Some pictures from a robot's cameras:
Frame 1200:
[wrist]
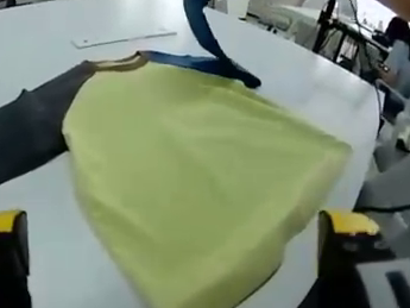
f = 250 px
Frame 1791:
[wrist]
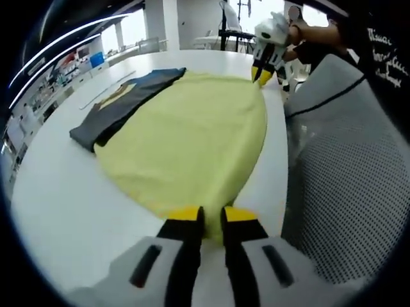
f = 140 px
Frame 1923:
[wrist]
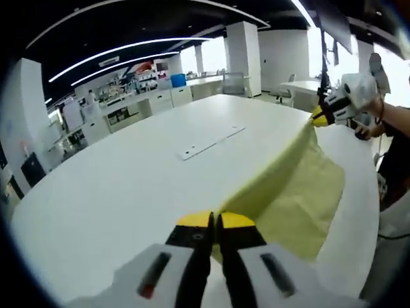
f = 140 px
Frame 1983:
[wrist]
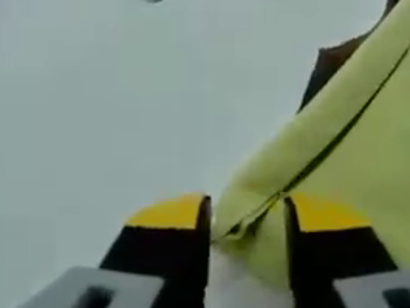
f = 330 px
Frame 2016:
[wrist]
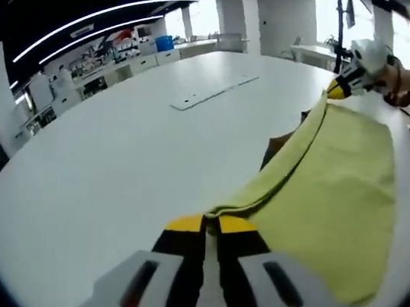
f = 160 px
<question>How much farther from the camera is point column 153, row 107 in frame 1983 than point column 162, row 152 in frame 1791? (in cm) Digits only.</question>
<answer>5.7</answer>
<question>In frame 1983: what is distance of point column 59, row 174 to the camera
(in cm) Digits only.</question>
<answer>21.0</answer>
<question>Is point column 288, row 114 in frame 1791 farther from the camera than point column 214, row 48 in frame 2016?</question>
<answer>no</answer>
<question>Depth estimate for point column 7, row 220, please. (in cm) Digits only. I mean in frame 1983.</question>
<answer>19.5</answer>
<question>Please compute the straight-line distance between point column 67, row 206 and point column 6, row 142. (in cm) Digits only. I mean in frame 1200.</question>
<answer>12.4</answer>
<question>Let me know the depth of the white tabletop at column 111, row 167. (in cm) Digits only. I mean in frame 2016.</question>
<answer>22.0</answer>
